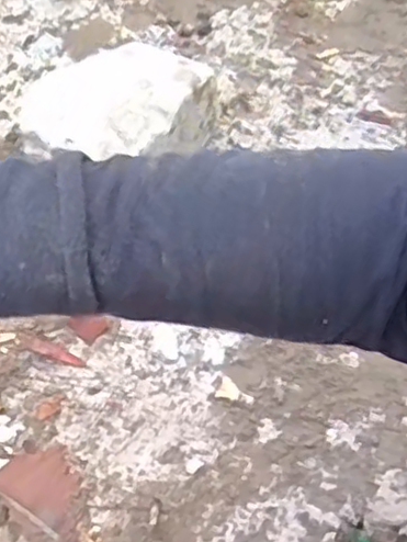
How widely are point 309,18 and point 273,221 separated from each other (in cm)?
82.0

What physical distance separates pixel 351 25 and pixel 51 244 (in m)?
0.867

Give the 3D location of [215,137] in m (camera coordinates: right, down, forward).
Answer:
(0.016, -0.168, 0.928)

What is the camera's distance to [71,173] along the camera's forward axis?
0.291 m

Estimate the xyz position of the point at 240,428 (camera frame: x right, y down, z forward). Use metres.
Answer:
(0.039, 0.163, 0.736)

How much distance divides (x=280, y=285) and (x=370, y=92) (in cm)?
71.3

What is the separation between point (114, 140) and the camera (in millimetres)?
801

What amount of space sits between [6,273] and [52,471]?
19.46 inches

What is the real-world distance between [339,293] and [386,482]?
17.40 inches

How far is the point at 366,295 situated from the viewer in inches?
12.60

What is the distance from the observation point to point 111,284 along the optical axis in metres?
0.292

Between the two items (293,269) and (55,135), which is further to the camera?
(55,135)

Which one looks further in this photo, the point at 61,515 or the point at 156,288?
the point at 61,515

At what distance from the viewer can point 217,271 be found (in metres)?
0.301

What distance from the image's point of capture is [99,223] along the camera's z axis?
0.284m

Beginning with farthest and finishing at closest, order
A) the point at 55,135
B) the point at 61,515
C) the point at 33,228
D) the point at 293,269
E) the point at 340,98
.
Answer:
the point at 340,98 > the point at 55,135 > the point at 61,515 > the point at 293,269 > the point at 33,228

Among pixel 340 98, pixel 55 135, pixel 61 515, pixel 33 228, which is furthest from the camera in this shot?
pixel 340 98

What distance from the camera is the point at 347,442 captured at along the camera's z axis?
0.719 meters

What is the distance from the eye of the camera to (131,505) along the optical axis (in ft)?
2.296

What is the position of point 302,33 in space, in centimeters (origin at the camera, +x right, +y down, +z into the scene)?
(13.8, -32.9, 102.4)

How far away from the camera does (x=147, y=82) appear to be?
2.783 feet

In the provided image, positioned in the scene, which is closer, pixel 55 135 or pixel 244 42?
pixel 55 135

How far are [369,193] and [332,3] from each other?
2.722 ft
